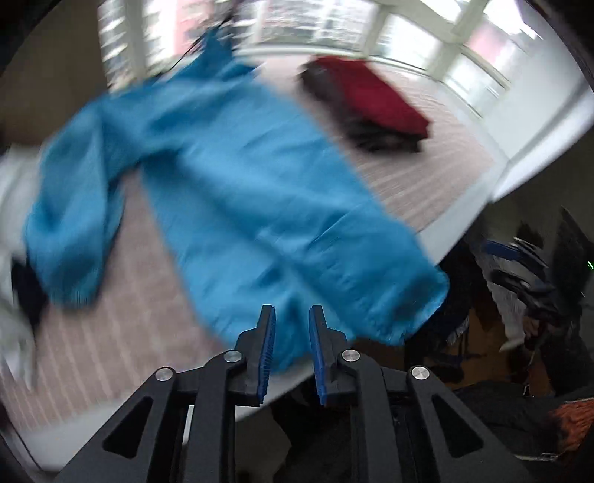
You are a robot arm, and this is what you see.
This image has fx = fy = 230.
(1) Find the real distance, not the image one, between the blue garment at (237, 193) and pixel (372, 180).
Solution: 9.1 inches
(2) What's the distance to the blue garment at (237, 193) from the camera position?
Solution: 10.0 inches
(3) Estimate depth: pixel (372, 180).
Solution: 14.3 inches
